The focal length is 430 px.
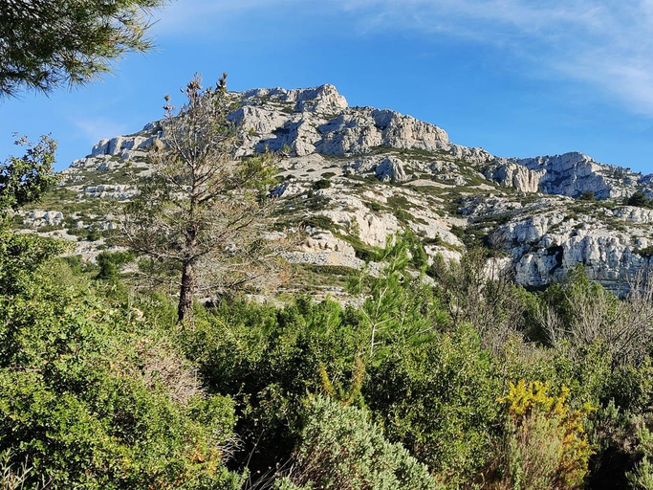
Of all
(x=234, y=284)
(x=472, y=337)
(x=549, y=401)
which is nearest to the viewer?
(x=549, y=401)

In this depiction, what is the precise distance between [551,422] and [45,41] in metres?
9.06

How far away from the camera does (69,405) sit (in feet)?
10.1

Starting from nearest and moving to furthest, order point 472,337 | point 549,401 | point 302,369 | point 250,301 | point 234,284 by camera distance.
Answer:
point 302,369, point 549,401, point 472,337, point 234,284, point 250,301

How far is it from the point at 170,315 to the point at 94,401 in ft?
33.4

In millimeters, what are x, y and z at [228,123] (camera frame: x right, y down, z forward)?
(-2828, -3505, 12324)

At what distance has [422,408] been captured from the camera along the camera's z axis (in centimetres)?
522

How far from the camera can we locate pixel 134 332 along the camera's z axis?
431 centimetres

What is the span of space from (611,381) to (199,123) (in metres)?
11.8

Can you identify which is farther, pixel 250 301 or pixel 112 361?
pixel 250 301

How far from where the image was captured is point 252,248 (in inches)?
466

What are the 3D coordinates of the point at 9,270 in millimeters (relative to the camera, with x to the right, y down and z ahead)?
(-3017, 240, 4039)

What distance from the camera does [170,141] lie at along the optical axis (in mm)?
11642

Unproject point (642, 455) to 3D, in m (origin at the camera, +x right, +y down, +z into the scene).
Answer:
(4.66, 3.10, 6.30)

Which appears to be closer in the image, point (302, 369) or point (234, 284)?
point (302, 369)

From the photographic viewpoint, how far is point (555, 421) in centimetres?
614

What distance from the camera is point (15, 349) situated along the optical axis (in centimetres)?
339

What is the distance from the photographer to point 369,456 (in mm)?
4091

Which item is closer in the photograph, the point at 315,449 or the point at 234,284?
the point at 315,449

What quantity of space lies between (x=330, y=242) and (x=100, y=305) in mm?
47029

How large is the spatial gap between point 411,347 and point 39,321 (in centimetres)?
465

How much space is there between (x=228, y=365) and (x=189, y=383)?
991 mm

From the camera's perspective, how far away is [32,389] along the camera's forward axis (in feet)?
10.1
